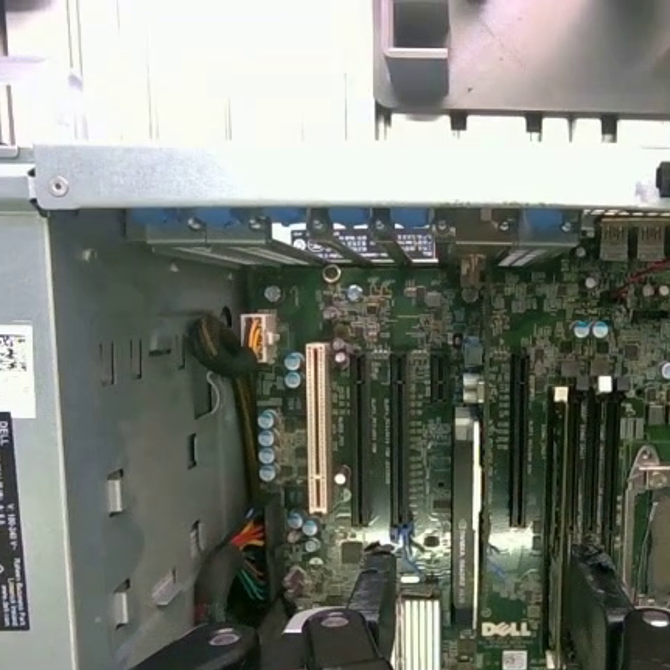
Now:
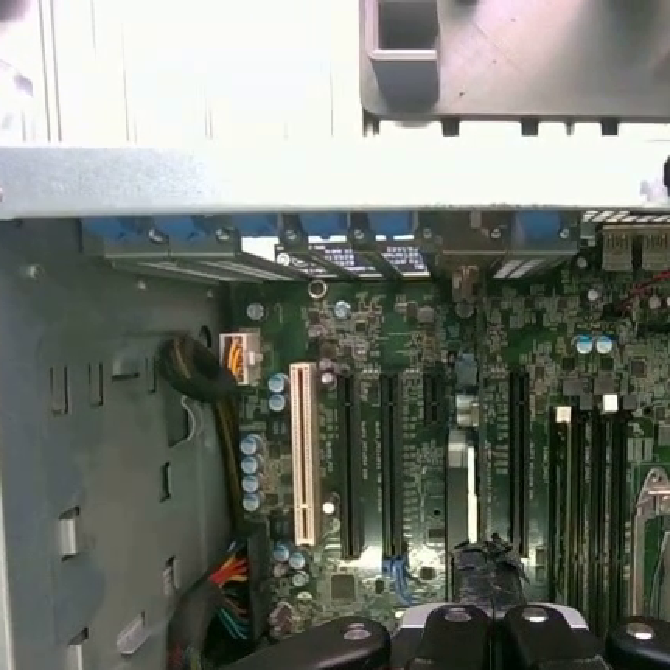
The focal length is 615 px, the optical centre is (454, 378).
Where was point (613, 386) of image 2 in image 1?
[607, 368]
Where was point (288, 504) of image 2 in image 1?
[301, 475]
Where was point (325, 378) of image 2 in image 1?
[339, 357]
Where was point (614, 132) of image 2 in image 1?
[613, 131]
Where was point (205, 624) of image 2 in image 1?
[228, 583]
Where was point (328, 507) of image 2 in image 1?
[340, 478]
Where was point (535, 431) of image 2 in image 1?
[534, 409]
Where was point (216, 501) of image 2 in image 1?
[236, 471]
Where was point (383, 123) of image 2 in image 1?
[394, 116]
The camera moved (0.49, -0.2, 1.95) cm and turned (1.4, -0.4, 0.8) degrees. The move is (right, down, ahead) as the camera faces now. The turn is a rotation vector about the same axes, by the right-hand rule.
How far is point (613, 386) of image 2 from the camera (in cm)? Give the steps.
Same point in image 1: (607, 368)
Lens distortion: small
Without the rotation = (607, 368) rotated by (-1.4, 0.4, -0.8) degrees = (611, 381)
Disparity in y = 381 - 386 = -5 px, too small to triangulate
Estimated depth ≈ 29.3 cm
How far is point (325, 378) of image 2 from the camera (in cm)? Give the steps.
Same point in image 1: (339, 357)
Lens distortion: small
Without the rotation = (339, 357) rotated by (-1.4, 0.4, -0.8) degrees = (343, 374)
Disparity in x = 343 - 325 = 18 px
Pixels from centre = 343 - 454 = -111 px
Depth = (focal length × move right - pixels from centre × move ahead) / disparity = (615 × 0.49 - (-111) × 1.95) / 18 = (301.35 - (-216.45)) / 18 = 517.8 / 18 = 28.8 cm
